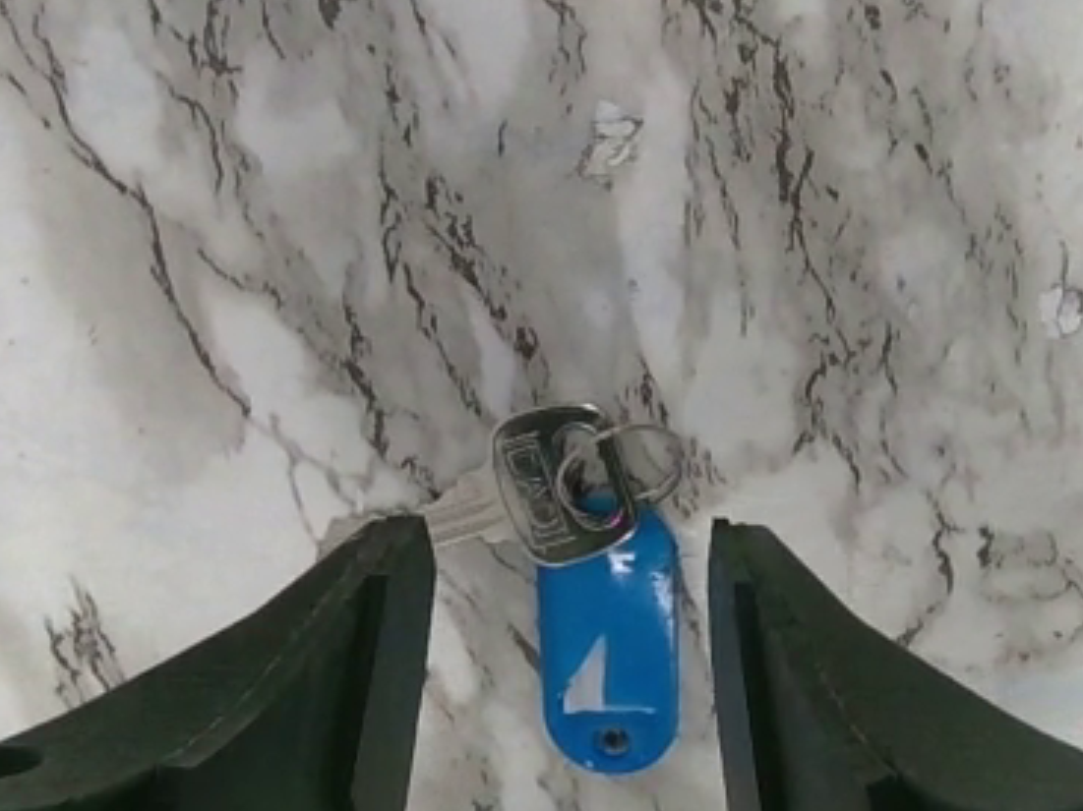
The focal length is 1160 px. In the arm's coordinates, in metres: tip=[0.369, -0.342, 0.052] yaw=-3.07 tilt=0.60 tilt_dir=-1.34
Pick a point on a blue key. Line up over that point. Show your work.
Blue key: at (606, 611)
Going straight down, the gripper lands at: (595, 479)
Error right in the picture ≈ 0.001 m
Error up in the picture ≈ -0.021 m
Picture right, in the arm's axes = (cos(yaw), sin(yaw)) = (cos(-3.07), sin(-3.07)) = (-0.997, -0.072)
Picture up, in the arm's axes = (-sin(yaw), cos(yaw)) = (0.072, -0.997)
Move = error right · picture right + error up · picture up = 0.001 · (-0.997, -0.072) + (-0.021) · (0.072, -0.997) = (-0.003, 0.021) m
New position = tip + move = (0.369, -0.342) + (-0.003, 0.021) = (0.366, -0.321) m
Length of the move = √((-0.003)² + 0.021²) = 0.021 m
Already lined up (within 0.02 m)? 0.021 ≥ 0.02, so no
